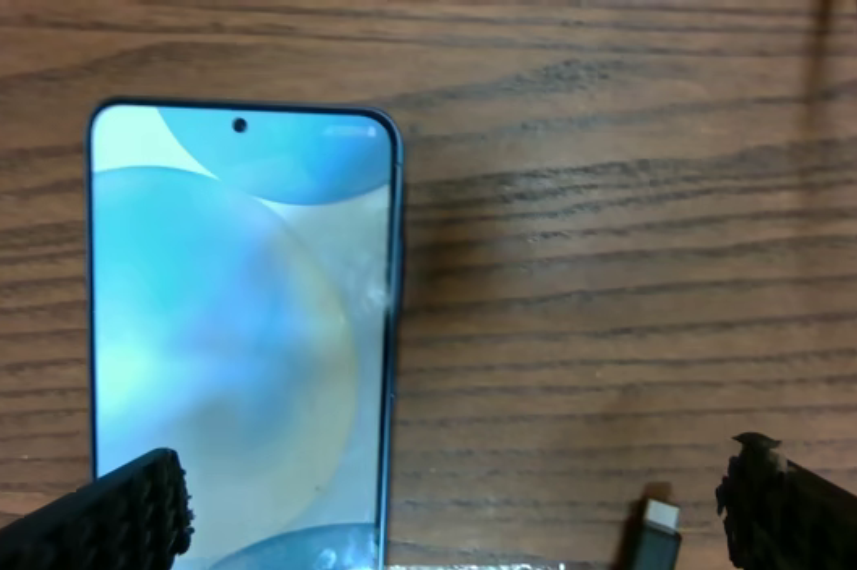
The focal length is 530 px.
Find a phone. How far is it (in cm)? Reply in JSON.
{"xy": [247, 196], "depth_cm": 12.3}
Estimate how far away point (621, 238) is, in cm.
13.1
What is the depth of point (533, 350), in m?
0.13
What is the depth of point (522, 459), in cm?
13.8
